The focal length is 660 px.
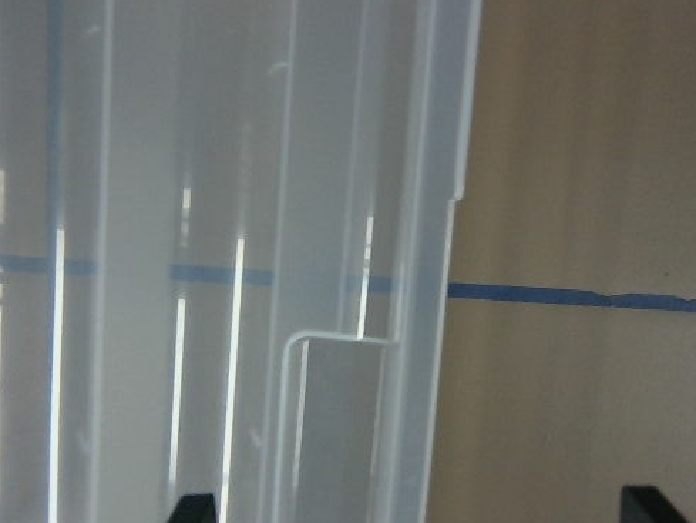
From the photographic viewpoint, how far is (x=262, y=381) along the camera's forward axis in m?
0.428

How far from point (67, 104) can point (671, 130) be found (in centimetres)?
37.3

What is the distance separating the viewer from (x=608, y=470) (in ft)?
1.435

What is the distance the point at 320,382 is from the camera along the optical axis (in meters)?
0.428

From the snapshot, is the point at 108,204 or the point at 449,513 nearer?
the point at 108,204

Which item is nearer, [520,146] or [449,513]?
[520,146]

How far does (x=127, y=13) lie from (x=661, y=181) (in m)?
0.344

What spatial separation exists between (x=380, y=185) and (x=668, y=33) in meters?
0.200

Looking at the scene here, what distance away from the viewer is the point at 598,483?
0.439m

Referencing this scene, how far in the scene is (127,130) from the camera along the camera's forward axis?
408 millimetres

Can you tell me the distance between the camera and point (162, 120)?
1.337 ft

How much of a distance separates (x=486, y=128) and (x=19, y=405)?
1.128ft

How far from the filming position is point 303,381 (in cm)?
42.8

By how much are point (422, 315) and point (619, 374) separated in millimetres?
250

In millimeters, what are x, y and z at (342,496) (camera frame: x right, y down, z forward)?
(-4, 156, 438)

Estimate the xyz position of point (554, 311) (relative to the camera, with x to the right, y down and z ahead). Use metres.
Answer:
(0.133, 0.032, 0.424)

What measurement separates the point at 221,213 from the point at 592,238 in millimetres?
236

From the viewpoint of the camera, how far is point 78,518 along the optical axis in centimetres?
43.7

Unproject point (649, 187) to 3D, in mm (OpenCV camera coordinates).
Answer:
(191, -47, 415)

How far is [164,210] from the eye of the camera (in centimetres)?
41.4
